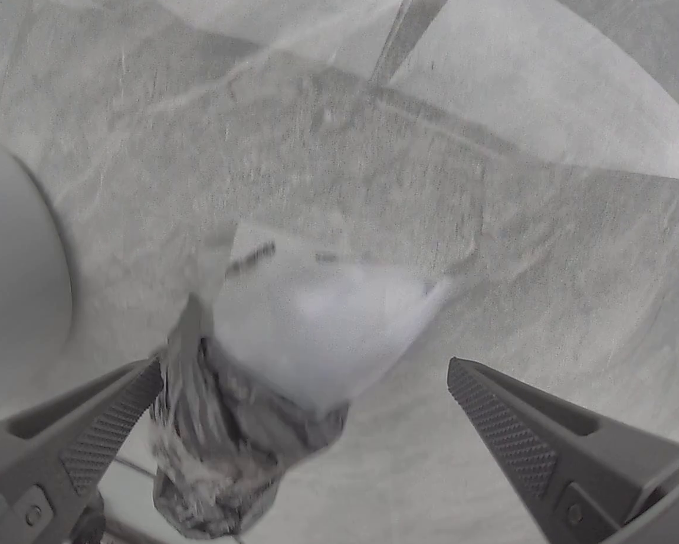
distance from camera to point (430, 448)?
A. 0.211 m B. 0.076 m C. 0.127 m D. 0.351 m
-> A. 0.211 m
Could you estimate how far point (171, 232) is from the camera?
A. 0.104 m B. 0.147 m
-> B. 0.147 m
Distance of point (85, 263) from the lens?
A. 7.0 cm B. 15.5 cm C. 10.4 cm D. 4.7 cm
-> B. 15.5 cm
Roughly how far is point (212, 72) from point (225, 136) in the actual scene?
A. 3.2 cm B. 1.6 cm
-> A. 3.2 cm
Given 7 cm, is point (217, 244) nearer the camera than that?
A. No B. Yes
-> A. No
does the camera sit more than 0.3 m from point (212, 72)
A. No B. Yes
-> A. No
